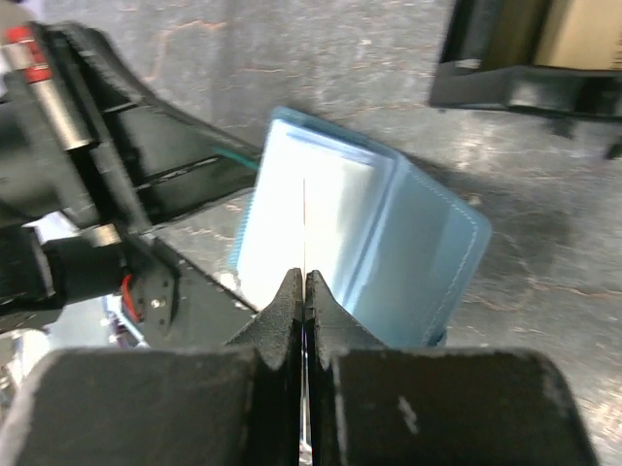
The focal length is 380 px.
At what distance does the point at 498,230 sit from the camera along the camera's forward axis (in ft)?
0.538

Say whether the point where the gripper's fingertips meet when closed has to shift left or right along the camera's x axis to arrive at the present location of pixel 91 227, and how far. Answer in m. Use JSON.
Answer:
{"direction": "left", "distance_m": 0.099}

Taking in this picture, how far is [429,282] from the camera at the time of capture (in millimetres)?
177

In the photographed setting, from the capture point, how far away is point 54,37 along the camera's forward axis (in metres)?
0.162

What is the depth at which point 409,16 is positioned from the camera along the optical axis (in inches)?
6.88

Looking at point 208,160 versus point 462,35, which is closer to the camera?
point 462,35

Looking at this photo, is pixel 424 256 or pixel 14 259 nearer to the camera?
pixel 424 256

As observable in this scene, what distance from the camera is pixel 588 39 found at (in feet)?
0.407

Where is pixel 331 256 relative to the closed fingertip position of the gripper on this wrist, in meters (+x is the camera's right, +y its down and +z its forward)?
(0.014, -0.006, 0.047)

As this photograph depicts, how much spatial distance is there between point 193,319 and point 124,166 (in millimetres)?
179

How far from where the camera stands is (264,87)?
0.239 meters

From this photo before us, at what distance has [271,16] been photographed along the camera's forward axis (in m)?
0.227

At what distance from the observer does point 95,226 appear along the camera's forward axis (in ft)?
0.578

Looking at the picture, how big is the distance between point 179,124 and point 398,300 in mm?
143

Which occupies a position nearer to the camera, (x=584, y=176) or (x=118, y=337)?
(x=584, y=176)

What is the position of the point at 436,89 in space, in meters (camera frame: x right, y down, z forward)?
(0.045, -0.051, 0.133)

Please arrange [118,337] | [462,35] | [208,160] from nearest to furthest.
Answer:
[462,35]
[208,160]
[118,337]

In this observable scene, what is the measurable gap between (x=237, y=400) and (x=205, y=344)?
1.023 feet

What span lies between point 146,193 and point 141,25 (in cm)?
20.6

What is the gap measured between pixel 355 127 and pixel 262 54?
0.275 feet

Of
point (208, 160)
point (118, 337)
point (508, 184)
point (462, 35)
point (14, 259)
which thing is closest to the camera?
point (462, 35)

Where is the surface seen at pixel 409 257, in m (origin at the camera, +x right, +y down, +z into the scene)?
(0.048, 0.011, 0.181)

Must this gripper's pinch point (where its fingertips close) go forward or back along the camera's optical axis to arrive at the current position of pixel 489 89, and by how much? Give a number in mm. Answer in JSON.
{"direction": "back", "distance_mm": 58}

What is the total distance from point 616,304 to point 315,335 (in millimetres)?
127

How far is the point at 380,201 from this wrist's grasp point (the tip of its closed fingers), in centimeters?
5.8

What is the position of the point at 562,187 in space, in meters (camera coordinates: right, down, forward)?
(0.098, -0.018, 0.147)

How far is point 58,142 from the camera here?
0.165 m
